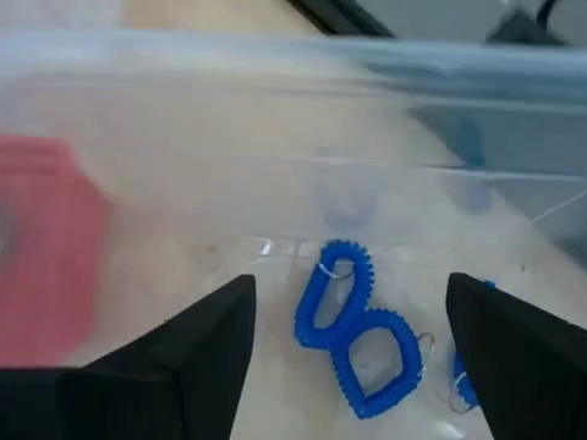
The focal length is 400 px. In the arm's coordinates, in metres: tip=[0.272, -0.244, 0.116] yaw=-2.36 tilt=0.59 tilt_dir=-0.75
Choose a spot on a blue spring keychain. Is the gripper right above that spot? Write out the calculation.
Blue spring keychain: pixel (356, 319)
Spot straight below the gripper: (334, 303)
Error right in the picture ~ 0.012 m
Error up in the picture ~ -0.009 m
Picture right, in the arm's axes = (cos(yaw), sin(yaw)) = (cos(-2.36), sin(-2.36)) = (-0.710, -0.704)
Picture up, in the arm's axes = (-sin(yaw), cos(yaw)) = (0.704, -0.710)
Move = error right * picture right + error up * picture up = 0.012 * (-0.710, -0.704) + (-0.009) * (0.704, -0.710) = (-0.015, -0.002) m
New position = tip + move = (0.272, -0.244) + (-0.015, -0.002) = (0.257, -0.246) m
Distance to move = sqrt((-0.015)**2 + (-0.002)**2) = 0.015 m
Lined up (within 0.02 m)? 0.015 < 0.02, so yes
